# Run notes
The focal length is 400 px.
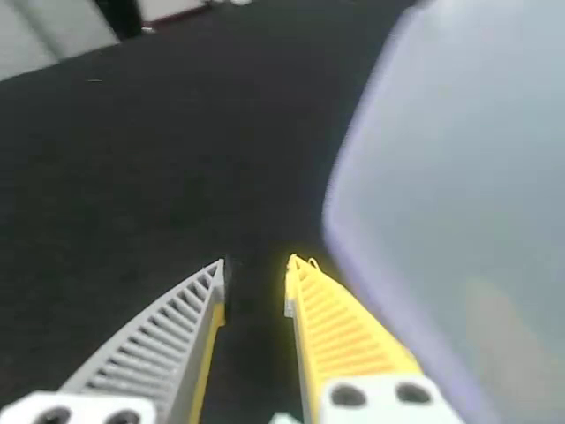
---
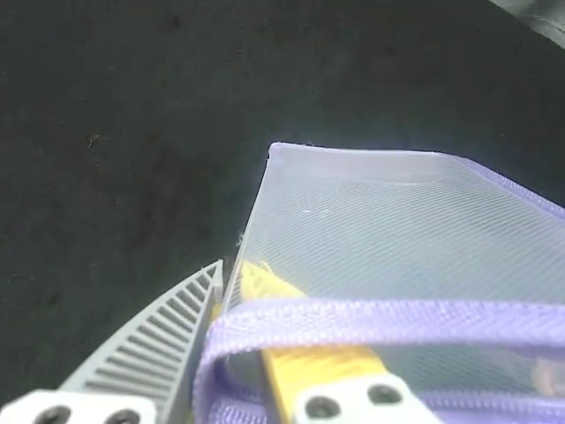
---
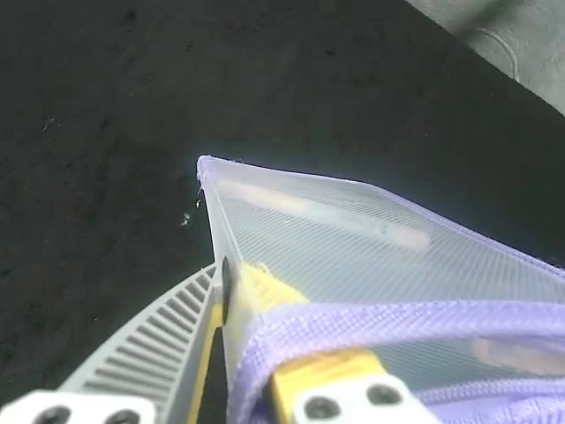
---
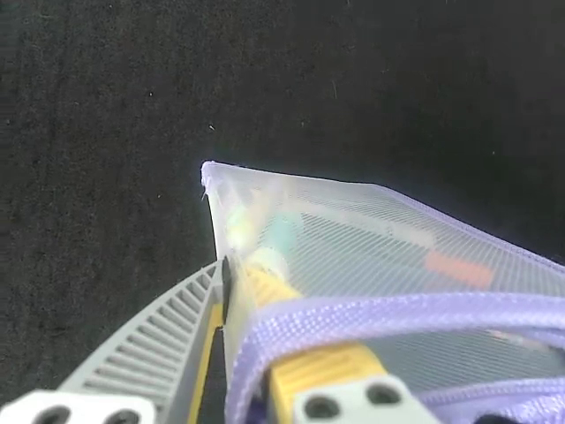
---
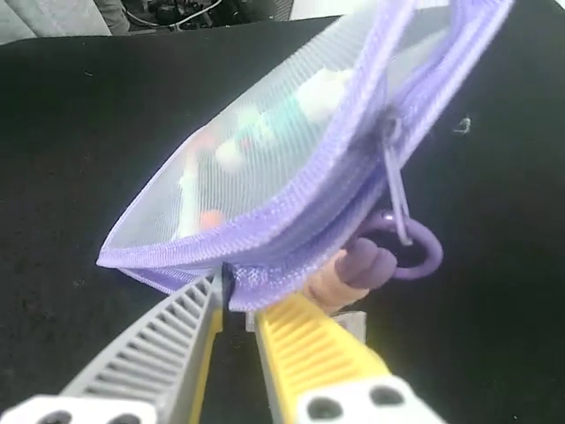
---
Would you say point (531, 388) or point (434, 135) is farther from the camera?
point (434, 135)

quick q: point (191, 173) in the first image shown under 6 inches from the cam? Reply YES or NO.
NO.

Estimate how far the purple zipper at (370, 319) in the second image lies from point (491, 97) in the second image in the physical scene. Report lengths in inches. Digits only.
9.7

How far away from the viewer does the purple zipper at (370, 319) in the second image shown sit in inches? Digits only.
3.9

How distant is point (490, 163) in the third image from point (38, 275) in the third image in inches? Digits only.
13.8

